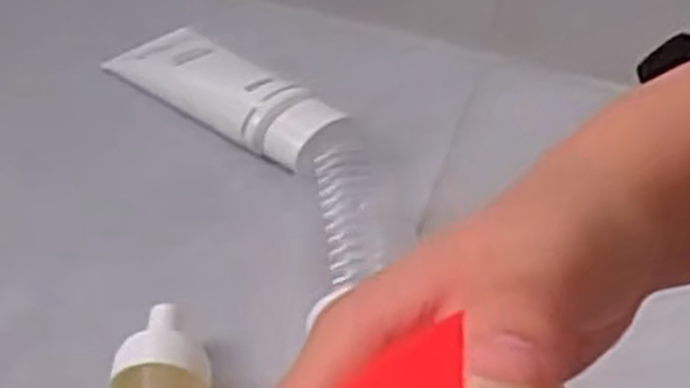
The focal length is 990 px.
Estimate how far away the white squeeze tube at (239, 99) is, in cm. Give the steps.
Opposite edges: (106, 61), (300, 163)
Physical size ~ 14.2 cm
Size in pixels = sqrt((300 - 106)**2 + (163 - 61)**2) = 219 px
Depth = focal length * physical size / size in pixels = 990 * 14.2 / 219 = 64.2 cm
